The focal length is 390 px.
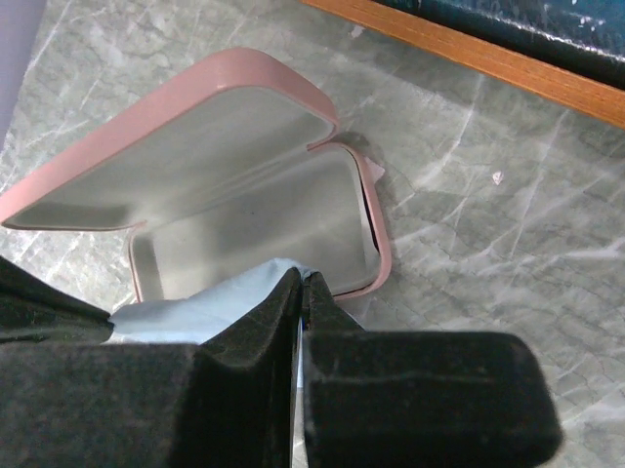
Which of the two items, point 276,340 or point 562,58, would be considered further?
point 562,58

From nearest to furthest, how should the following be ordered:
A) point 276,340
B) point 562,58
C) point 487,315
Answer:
1. point 276,340
2. point 562,58
3. point 487,315

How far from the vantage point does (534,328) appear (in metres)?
0.147

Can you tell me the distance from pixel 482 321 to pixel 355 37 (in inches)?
5.52

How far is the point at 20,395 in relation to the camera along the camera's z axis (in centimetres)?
3.1

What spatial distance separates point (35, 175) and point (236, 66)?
0.109m

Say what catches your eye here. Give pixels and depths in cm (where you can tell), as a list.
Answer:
- cloth (195,307): 18.3 cm
- open pink glasses case (244,194)

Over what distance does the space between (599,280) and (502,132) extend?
65mm

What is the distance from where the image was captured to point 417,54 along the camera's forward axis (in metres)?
0.167

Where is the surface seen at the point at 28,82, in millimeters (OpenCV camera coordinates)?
(-252, -129, 328)

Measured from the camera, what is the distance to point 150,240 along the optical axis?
249 millimetres

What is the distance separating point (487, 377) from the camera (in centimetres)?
3.1

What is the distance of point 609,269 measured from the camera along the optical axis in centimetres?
13.5

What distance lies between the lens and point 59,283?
30.9 centimetres

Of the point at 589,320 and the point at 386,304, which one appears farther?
the point at 386,304

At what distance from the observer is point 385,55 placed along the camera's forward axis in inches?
6.86

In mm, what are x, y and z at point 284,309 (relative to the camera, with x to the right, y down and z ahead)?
(-9, 21, 101)

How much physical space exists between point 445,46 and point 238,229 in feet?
0.452
